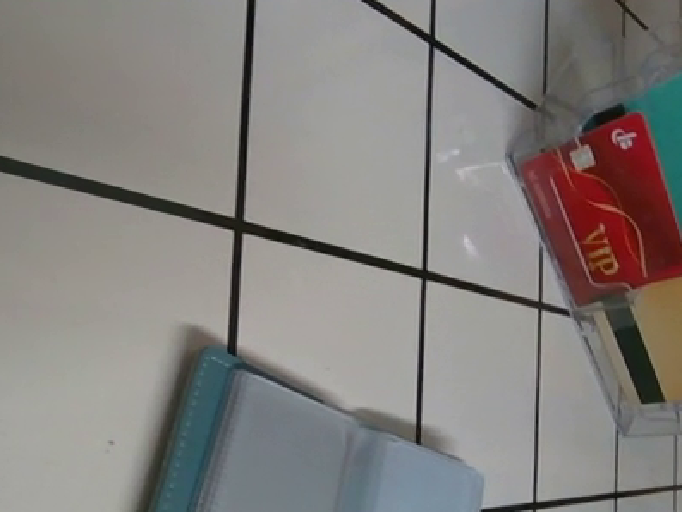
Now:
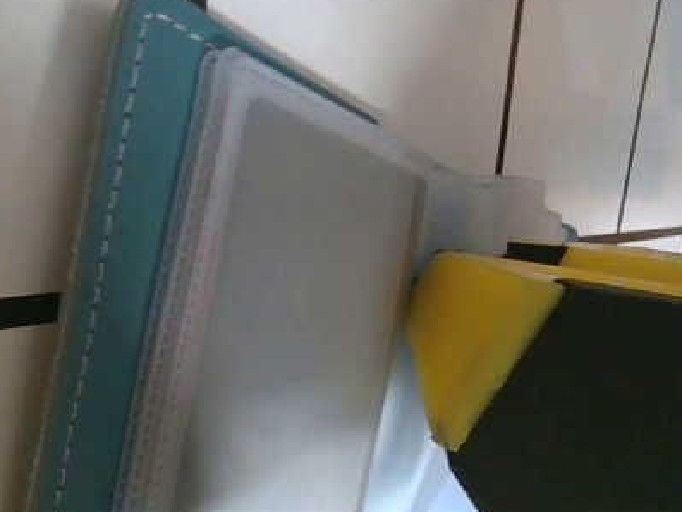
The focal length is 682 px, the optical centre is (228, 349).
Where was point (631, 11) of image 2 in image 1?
[517, 359]
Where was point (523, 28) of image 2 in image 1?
[427, 384]
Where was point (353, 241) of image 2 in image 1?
out of view
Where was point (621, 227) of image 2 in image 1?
[538, 496]
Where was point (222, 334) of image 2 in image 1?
out of view
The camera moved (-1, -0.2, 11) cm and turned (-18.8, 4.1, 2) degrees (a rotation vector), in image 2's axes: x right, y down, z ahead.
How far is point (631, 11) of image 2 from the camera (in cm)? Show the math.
Match in image 1: (517, 359)
Lens distortion: small
Corrected for the turn = (517, 359) rotated by (18.8, -4.1, -2) degrees = (470, 121)
Parallax in x = 470 − 631 = -161 px
Pixels from centre = 470 − 228 = 242 px
Depth = (focal length × move right − pixels from centre × move ahead) / parallax = (682 × (-1) − 242 × 11) / (-161) = (-682 − 2662) / (-161) = -3344 / (-161) = 20.8 cm
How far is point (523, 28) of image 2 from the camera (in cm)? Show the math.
Match in image 1: (427, 384)
Lens distortion: small
Corrected for the turn = (427, 384) rotated by (18.8, -4.1, -2) degrees = (378, 150)
Parallax in x = 378 − 523 = -145 px
Pixels from centre = 378 − 228 = 150 px
Depth = (focal length × move right − pixels from centre × move ahead) / parallax = (682 × (-1) − 150 × 11) / (-145) = (-682 − 1650) / (-145) = -2332 / (-145) = 16.1 cm
